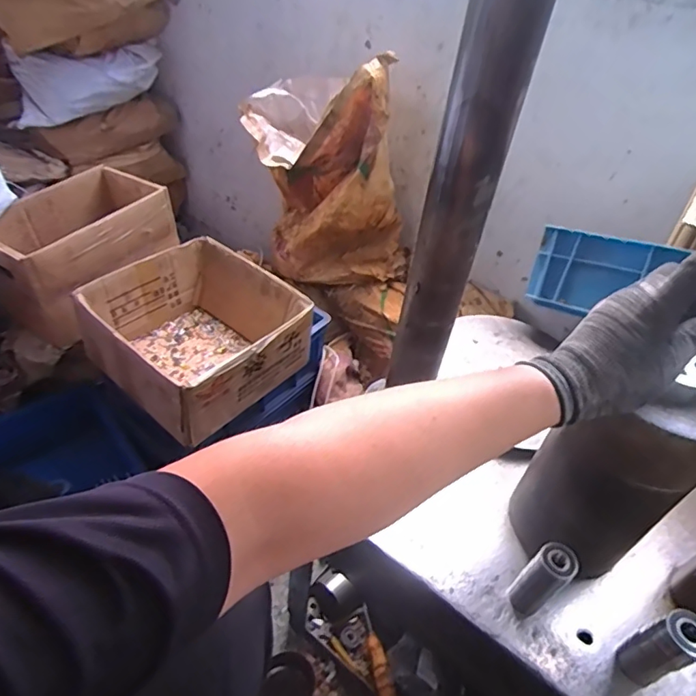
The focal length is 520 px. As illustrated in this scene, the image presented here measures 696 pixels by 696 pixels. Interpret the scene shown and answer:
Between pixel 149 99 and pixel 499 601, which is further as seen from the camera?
pixel 149 99

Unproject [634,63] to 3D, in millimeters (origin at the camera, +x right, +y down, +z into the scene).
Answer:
(484, -482, 874)

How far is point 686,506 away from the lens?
677 millimetres

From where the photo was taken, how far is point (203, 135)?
5.190 feet

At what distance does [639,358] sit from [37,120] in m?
1.48

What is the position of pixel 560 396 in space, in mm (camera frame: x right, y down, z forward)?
(160, 36, 389)

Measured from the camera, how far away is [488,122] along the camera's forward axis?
442mm

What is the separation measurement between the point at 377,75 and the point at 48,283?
2.362 feet

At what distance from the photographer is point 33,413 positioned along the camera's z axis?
1041 millimetres

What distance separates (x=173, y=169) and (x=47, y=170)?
1.203ft

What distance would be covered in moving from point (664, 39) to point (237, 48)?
103.3 centimetres

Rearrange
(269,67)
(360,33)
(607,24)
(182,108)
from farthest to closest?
(182,108)
(269,67)
(360,33)
(607,24)

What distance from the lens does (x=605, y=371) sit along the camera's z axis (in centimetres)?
39.0

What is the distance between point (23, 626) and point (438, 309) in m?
0.46

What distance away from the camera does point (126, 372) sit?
79.3 cm

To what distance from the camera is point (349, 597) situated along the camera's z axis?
3.056ft

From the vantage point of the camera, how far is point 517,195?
1.12 m

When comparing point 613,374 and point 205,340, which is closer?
point 613,374

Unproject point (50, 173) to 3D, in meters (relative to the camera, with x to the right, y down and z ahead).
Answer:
(-0.796, -0.466, 1.381)

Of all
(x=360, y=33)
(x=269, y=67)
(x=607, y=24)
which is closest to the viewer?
(x=607, y=24)

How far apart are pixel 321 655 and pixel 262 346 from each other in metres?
0.55

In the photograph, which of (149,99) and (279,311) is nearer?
(279,311)

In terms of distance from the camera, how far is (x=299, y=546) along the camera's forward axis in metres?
0.31
